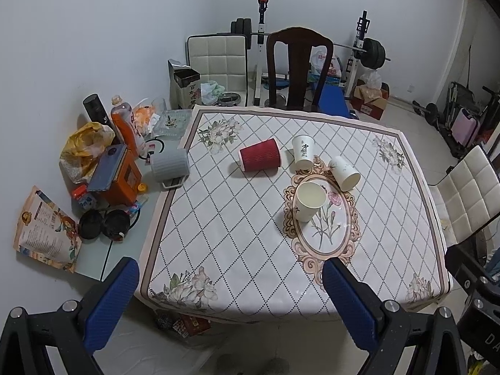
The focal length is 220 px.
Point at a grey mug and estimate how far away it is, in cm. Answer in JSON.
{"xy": [170, 164], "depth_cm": 58.4}
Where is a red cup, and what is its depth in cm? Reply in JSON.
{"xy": [263, 156], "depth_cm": 58.9}
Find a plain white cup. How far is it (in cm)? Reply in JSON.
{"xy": [311, 195], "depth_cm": 48.9}
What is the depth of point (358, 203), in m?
0.562
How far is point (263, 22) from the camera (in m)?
1.597
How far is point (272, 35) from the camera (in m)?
1.028
